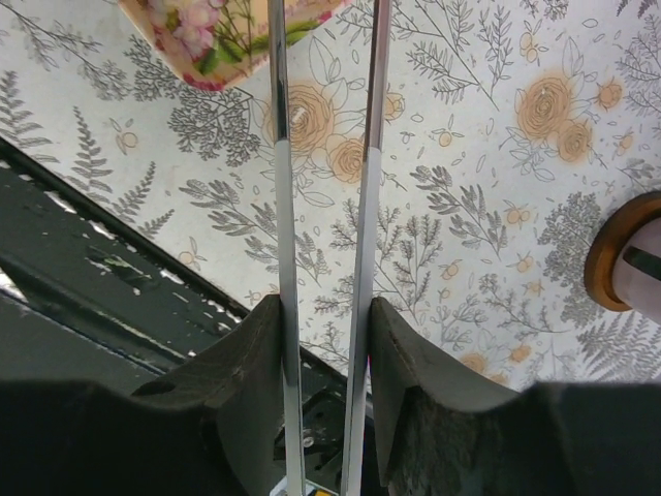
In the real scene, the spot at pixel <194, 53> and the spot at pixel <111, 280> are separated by 13 centimeters, point to point.
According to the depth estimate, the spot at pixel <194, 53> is 22 centimeters from the camera.
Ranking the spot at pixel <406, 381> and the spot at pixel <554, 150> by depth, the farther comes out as the spot at pixel <554, 150>.
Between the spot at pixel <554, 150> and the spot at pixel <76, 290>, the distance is 33 centimeters.
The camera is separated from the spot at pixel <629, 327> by 43 centimeters.
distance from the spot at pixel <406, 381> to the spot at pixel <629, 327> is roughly 46 centimeters
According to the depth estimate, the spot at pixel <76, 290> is 25 centimeters from the camera.
